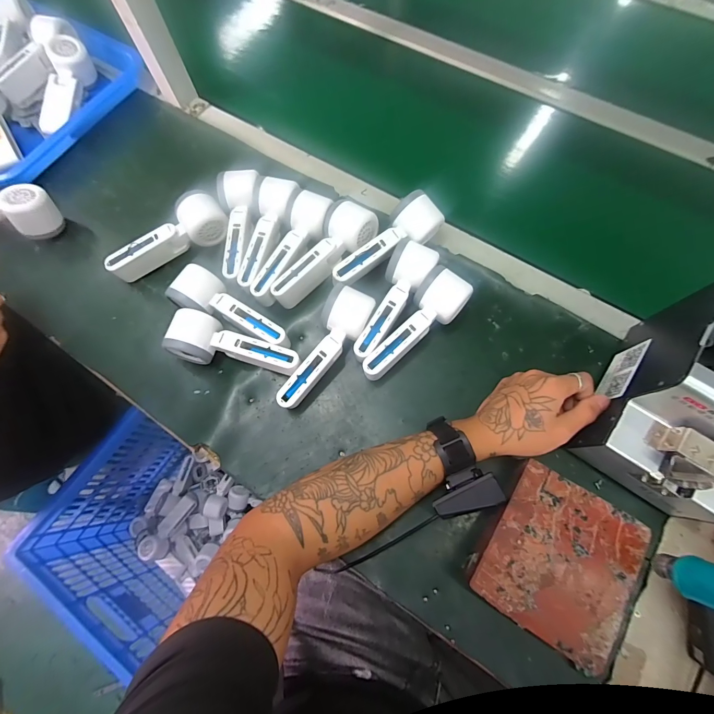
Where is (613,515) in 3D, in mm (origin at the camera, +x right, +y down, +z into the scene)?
(257, 159, 361)

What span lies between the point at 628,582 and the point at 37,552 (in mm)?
988

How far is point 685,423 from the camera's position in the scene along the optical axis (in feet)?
1.097

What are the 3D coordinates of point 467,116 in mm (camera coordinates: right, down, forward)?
(214, -467, 698)

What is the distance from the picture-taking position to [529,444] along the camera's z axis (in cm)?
36.4

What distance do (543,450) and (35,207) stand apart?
0.712 meters

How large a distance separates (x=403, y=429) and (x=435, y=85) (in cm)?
67.1

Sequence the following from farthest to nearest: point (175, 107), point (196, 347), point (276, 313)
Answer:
point (175, 107) > point (276, 313) > point (196, 347)

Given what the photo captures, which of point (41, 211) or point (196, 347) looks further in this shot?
point (41, 211)

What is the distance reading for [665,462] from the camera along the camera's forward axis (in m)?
0.337

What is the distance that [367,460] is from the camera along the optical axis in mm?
373

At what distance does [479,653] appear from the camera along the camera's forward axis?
360 millimetres

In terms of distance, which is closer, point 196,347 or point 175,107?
point 196,347

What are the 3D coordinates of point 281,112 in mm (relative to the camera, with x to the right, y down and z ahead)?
(-175, -565, 834)

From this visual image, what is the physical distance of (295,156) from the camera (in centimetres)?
57.0

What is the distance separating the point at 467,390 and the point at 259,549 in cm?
28.5

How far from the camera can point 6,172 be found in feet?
1.769

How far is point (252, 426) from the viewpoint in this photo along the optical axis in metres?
0.443

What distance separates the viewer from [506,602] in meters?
0.342

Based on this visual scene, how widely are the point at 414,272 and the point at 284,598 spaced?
14.37 inches

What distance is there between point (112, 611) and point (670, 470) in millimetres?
948

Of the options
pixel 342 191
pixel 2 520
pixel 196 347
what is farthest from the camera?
pixel 2 520

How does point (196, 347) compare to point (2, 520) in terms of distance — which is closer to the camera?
point (196, 347)
